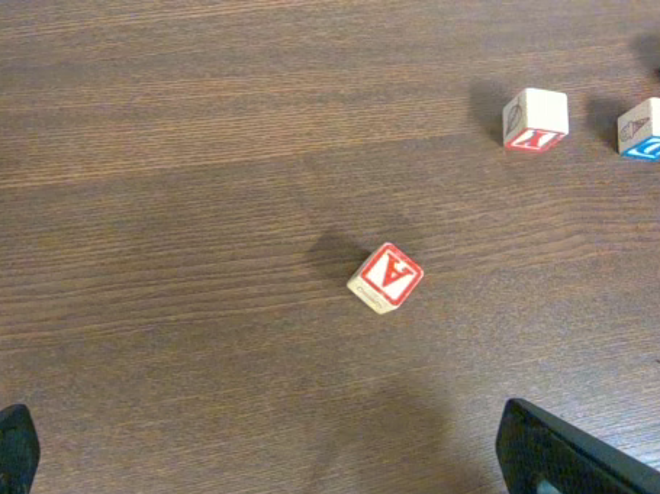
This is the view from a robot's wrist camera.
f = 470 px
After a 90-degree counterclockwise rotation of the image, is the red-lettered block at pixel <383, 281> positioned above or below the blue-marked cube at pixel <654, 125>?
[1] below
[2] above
1
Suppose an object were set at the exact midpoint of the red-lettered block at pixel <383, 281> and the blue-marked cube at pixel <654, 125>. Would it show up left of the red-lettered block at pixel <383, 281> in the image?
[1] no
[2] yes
1
